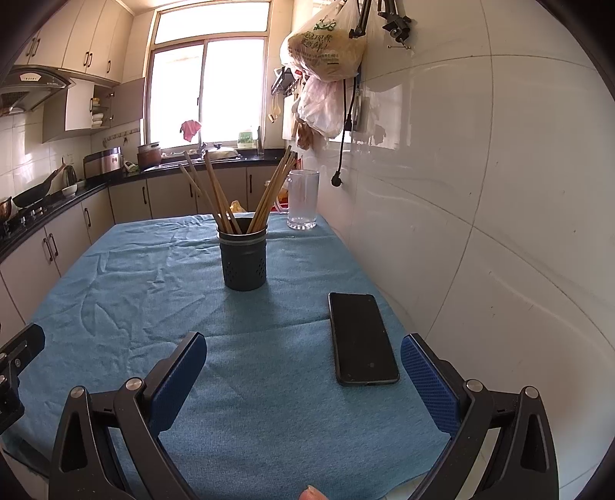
1. The dark cylindrical utensil holder less wide than 9 centimeters?
Yes
2. What's the 3D distance the blue towel near column 265, row 424 to the dark cylindrical utensil holder near column 244, row 252? Roughly is fine. Tell me briefly.
Close to 24 centimeters.
